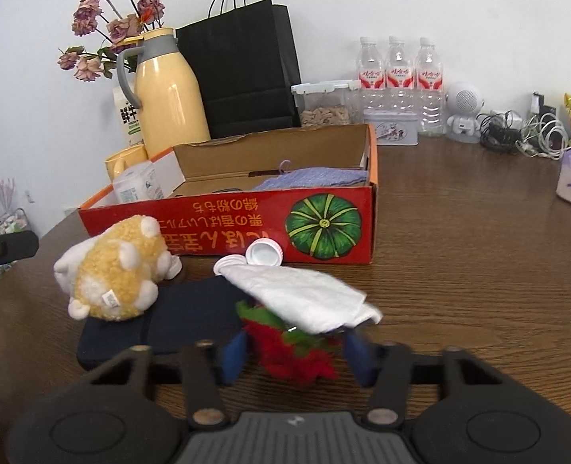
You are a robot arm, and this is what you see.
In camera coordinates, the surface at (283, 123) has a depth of 59.1cm.
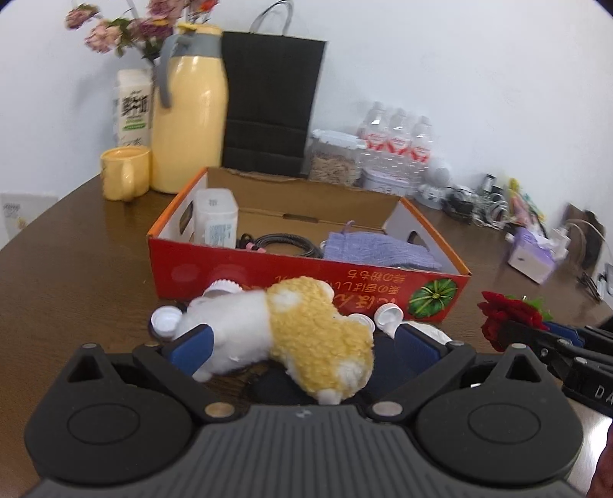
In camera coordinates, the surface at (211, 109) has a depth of 42.7cm.
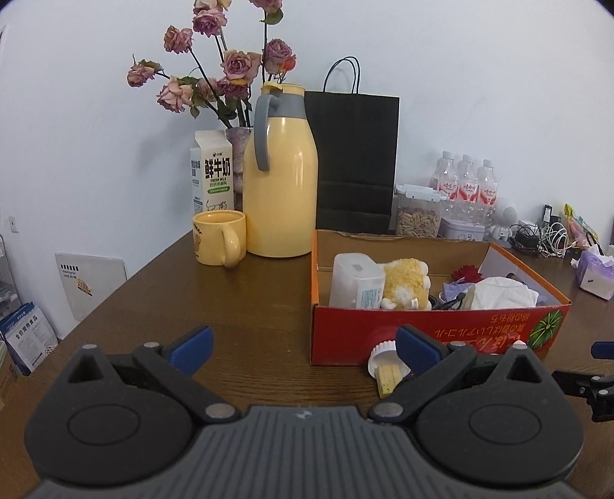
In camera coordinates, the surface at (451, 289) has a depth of 37.5cm.
